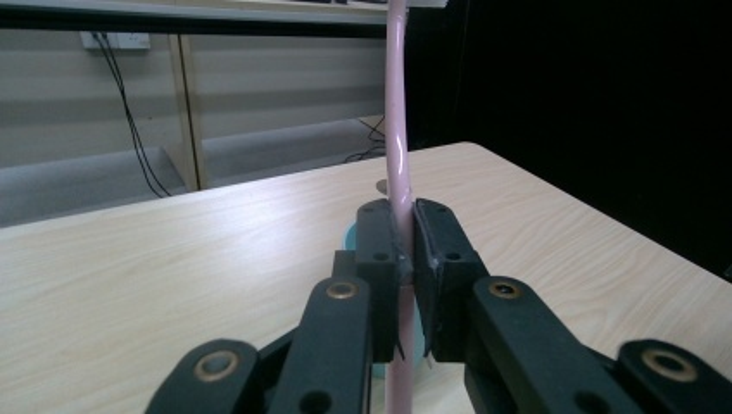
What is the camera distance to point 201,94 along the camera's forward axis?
134.4cm

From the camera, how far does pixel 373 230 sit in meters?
0.09

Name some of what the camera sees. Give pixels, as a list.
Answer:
- pink handle (397, 130)
- mug (351, 235)

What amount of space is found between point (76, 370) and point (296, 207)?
0.25m

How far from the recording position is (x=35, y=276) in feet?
1.03

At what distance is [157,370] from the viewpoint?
0.26m

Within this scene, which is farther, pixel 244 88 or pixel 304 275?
pixel 244 88

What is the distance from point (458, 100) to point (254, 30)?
0.77 meters

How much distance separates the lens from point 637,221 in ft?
3.26

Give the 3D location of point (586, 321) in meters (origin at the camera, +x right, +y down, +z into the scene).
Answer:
(0.210, 0.110, 0.357)

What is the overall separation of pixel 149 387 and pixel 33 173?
160.6cm

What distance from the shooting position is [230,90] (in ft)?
4.59

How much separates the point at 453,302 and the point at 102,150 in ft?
4.83

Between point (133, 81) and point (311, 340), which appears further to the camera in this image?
point (133, 81)

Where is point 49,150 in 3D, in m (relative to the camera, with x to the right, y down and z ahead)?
(-0.981, -0.175, 1.149)

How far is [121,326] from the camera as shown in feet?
0.94

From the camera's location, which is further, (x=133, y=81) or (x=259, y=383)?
(x=133, y=81)

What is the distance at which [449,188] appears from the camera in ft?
1.77
